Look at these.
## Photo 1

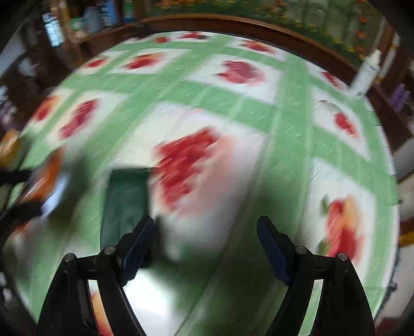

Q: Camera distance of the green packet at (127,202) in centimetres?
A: 13.0cm
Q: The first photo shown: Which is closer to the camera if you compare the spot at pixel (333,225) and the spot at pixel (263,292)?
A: the spot at pixel (263,292)
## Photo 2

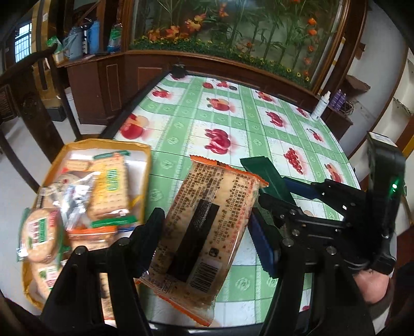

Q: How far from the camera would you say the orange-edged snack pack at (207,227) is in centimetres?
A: 10.0cm
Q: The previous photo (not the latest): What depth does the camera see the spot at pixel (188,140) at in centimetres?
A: 15.9cm
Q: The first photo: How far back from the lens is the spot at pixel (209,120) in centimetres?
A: 17.2cm
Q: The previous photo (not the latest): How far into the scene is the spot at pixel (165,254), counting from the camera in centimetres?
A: 11.3cm
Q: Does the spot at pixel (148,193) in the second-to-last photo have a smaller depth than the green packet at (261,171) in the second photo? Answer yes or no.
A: yes
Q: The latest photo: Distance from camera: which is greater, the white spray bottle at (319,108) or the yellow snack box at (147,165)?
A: the white spray bottle
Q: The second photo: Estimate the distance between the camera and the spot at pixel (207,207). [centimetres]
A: 10.8cm
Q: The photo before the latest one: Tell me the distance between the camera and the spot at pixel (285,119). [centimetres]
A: 17.7cm
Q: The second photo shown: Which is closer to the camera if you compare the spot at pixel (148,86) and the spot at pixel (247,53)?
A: the spot at pixel (148,86)
